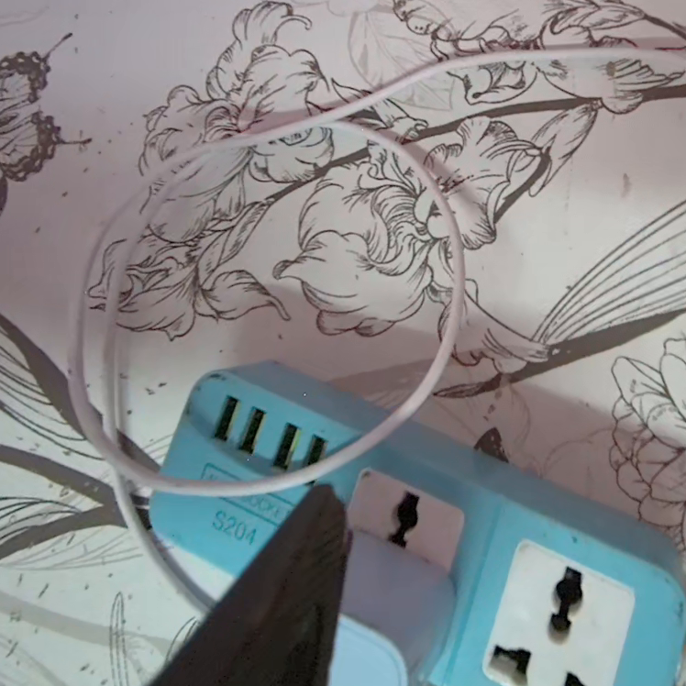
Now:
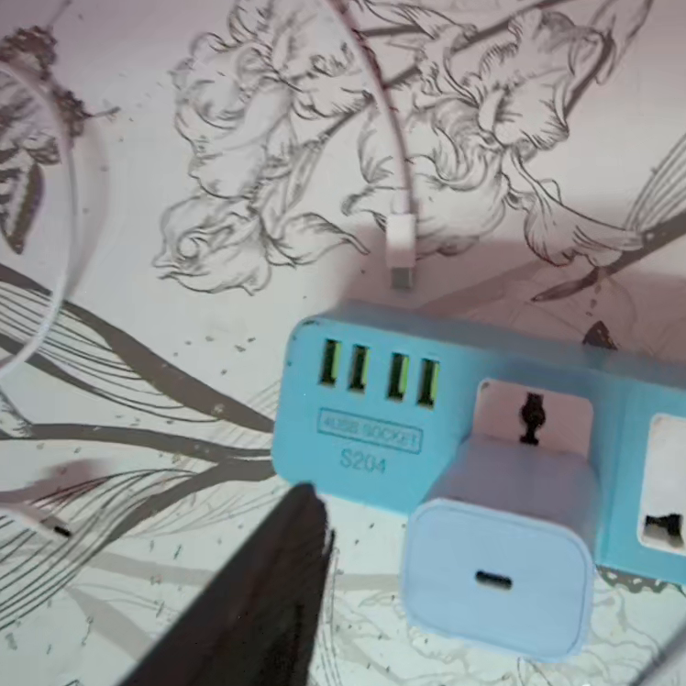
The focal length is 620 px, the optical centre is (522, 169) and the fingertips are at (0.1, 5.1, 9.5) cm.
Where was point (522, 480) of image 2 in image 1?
[380, 580]
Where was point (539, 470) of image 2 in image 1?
[399, 573]
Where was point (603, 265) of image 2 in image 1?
[506, 372]
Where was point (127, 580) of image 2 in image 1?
out of view
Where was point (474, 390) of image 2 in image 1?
[355, 477]
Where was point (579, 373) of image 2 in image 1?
[456, 481]
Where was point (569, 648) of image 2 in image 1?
out of view
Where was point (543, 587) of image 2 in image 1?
out of view
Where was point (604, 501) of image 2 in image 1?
[457, 620]
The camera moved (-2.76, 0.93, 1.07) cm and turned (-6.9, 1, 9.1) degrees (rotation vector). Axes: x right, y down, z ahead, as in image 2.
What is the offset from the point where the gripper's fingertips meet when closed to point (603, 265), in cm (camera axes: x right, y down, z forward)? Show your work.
Match in image 1: (506, 372)
Lens distortion: small
Without the rotation = (506, 372) rotated by (6.9, -1, -9.1) degrees = (521, 293)
Disparity in x = 521 - 603 = -82 px
Pixels from centre = 521 - 522 = -1 px
Depth = (focal length * move right - pixels from centre * move ahead) / disparity = (620 * (-2.76) - (-1) * 1.07) / (-82) = (-1711.2 - (-1.07)) / (-82) = -1710.13 / (-82) = 20.9 cm
Right of the camera: about 2.7 cm
Down from the camera: about 3.0 cm
From the fingertips = (right, down, depth) - fingertips = (2.7, 3.0, 20.9) - (0.1, 5.1, 9.5) = (2.6, -2.1, 11.4) cm
Between the fingers? no
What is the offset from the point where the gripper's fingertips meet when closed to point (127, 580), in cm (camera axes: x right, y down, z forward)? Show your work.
Match in image 1: out of view, so can't triangulate
Depth: about 22.7 cm
Right of the camera: about -14.5 cm
Down from the camera: about 14.1 cm
From the fingertips = (right, down, depth) - fingertips = (-14.5, 14.1, 22.7) - (0.1, 5.1, 9.5) = (-14.6, 9.0, 13.2) cm
Between the fingers? no
